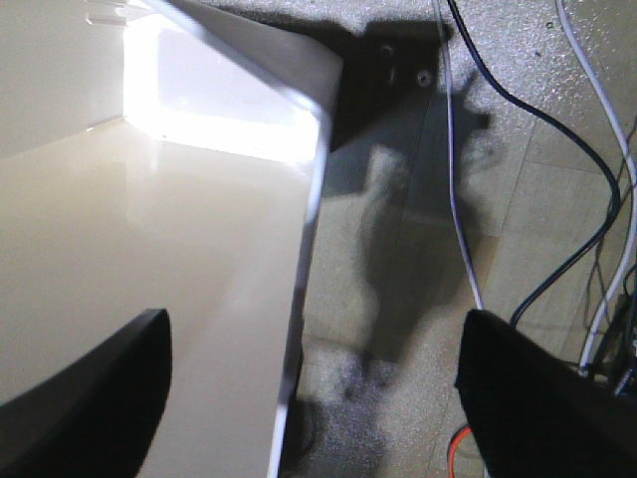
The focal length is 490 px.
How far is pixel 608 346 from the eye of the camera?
0.646 m

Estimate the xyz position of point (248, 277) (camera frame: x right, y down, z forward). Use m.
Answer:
(-0.049, 0.038, 0.340)

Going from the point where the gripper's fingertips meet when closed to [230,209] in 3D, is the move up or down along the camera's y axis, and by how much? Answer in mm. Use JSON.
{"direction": "up", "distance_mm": 43}

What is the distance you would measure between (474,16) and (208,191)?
1.113ft

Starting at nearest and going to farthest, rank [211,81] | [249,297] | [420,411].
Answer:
[249,297] < [211,81] < [420,411]

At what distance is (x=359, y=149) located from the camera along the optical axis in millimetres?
604

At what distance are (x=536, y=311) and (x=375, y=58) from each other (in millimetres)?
386

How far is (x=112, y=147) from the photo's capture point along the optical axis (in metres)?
0.551

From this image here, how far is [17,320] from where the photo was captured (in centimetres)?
27.4

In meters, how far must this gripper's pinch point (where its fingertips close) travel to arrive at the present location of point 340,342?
0.666

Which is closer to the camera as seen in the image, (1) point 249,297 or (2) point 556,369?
(2) point 556,369

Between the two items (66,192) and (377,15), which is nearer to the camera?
(66,192)

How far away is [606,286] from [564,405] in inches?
25.03

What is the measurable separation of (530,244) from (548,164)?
10.2 cm

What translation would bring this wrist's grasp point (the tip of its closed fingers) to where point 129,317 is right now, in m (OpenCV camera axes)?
(-0.114, 0.027, 0.179)

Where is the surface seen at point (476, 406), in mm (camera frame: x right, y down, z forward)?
(32, 38, 102)

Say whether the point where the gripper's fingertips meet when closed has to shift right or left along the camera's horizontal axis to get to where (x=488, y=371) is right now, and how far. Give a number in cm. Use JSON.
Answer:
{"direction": "right", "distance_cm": 3.2}

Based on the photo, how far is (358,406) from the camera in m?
0.815

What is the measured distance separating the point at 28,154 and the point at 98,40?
143mm

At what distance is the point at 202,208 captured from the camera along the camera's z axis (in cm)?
46.4

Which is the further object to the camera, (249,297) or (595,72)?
(595,72)

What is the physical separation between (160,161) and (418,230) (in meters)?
0.325

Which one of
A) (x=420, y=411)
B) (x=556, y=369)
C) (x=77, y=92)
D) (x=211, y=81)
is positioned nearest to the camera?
(x=556, y=369)

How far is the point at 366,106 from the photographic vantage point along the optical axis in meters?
0.585

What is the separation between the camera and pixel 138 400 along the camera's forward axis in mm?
88

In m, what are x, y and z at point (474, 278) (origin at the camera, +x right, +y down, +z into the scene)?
(0.205, 0.073, 0.655)

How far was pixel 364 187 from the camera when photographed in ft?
2.033
